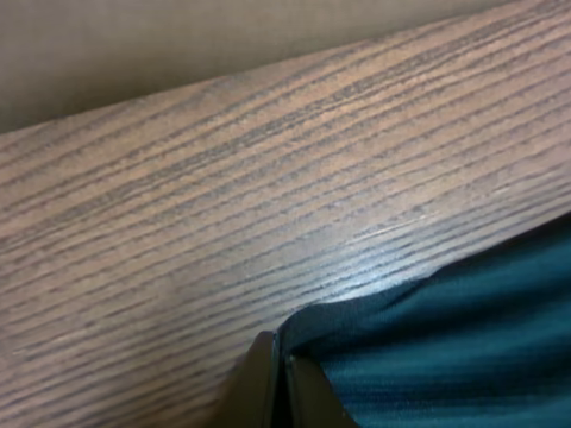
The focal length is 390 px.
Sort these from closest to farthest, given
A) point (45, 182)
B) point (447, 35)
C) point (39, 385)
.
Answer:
point (39, 385), point (45, 182), point (447, 35)

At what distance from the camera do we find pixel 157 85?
155 mm

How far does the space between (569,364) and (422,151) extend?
0.260ft

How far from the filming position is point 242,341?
0.112m

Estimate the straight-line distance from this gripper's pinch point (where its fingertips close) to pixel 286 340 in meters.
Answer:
0.017

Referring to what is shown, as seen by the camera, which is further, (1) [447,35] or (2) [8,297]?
(1) [447,35]

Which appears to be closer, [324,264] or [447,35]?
[324,264]

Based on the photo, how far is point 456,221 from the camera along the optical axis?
0.129 m

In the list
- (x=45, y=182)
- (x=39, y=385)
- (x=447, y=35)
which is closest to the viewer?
(x=39, y=385)

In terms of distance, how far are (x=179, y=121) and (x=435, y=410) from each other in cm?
12.7

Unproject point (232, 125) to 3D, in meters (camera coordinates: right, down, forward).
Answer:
(-0.020, -0.033, 0.145)

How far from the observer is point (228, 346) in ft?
0.367

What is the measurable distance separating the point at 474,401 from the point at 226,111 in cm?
12.5

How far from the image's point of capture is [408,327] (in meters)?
0.115

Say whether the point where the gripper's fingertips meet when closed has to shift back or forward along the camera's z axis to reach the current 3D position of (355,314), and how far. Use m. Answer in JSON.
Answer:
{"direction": "forward", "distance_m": 0.021}

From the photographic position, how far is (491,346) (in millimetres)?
113

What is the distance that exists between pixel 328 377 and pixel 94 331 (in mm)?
70

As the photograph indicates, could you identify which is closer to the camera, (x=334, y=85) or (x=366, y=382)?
(x=366, y=382)

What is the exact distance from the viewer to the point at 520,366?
0.110 m

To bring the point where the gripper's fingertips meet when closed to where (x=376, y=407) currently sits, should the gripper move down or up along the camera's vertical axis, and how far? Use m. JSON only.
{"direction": "down", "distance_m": 0.020}

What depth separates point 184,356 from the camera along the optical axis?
0.363 ft

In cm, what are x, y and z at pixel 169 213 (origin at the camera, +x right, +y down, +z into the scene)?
(-3.9, 0.0, 13.0)

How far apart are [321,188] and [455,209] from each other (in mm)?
46

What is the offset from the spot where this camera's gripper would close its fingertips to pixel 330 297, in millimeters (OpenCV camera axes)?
(15, -8, 23)

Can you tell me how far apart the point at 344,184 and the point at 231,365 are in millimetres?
69

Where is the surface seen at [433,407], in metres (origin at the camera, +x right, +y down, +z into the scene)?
(0.041, 0.053, 0.106)

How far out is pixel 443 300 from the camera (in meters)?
0.118
